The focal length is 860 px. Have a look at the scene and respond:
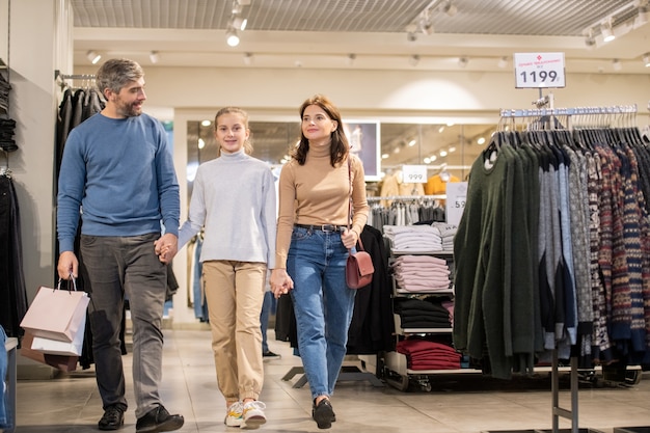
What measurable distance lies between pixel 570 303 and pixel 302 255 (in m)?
1.27

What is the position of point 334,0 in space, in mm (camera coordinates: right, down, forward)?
(101, -2219, 8812)

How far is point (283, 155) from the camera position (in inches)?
464

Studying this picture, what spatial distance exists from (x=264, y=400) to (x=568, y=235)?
7.76 ft

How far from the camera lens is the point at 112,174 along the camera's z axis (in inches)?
149

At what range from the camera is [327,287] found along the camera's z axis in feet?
13.1

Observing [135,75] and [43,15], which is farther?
[43,15]

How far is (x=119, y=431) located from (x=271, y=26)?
6718 mm

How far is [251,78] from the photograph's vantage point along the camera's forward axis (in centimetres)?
1128

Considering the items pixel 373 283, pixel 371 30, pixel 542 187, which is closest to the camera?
pixel 542 187

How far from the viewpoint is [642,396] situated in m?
5.15

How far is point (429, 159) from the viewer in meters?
11.9

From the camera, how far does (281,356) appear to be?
7.73 meters

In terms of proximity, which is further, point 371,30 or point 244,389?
point 371,30

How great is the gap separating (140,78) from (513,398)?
9.27 ft

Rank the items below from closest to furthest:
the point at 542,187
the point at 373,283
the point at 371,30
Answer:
1. the point at 542,187
2. the point at 373,283
3. the point at 371,30

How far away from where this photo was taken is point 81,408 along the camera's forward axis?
4.59 meters

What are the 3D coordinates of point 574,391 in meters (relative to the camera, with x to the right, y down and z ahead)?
(1.02, 0.72, 3.50)

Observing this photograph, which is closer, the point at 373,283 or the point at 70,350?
the point at 70,350

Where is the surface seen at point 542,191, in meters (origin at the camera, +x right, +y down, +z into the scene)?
(0.83, -0.10, 3.29)

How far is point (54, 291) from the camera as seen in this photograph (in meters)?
3.61

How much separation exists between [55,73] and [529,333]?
430cm

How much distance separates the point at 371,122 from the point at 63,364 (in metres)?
7.68
